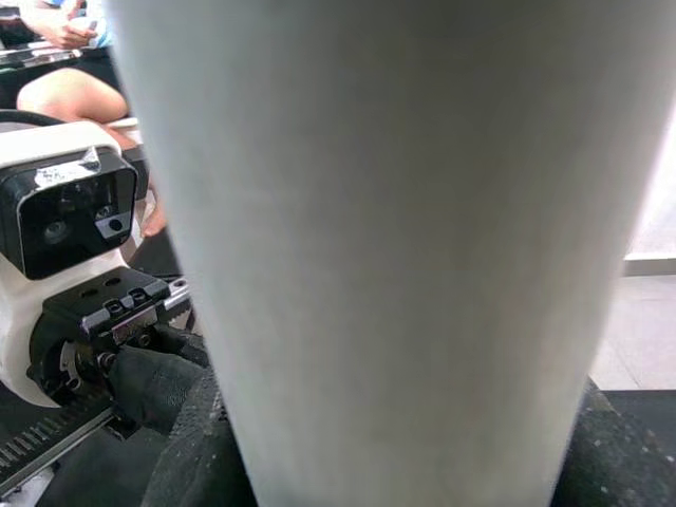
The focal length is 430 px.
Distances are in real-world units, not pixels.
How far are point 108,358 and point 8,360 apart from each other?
0.119ft

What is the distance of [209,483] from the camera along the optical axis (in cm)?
6.0

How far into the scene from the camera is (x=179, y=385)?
13.1 cm

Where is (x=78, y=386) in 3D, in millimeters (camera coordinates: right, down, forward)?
(-93, 49, 152)

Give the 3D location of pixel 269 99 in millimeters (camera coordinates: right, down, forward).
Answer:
(-6, -14, 40)

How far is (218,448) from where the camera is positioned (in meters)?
0.063

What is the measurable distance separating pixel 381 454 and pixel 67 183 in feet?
0.399

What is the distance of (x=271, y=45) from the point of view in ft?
0.124

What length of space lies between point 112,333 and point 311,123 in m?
0.132

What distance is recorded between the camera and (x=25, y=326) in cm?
14.7

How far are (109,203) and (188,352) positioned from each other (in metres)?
0.059

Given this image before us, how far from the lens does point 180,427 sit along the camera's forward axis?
67 mm

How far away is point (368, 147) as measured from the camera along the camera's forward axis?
40 mm

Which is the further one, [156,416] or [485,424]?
[156,416]

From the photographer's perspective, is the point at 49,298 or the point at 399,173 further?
the point at 49,298

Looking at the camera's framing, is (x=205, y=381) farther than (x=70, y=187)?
No

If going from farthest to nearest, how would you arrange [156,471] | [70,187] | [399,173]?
[70,187], [156,471], [399,173]

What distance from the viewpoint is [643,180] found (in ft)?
0.156

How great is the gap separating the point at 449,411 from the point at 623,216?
0.031 m

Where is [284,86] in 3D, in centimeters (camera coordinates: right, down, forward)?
(-0.5, -1.5, 3.9)

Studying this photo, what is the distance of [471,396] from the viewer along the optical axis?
2.08 inches

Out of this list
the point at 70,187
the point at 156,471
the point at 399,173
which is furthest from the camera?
the point at 70,187
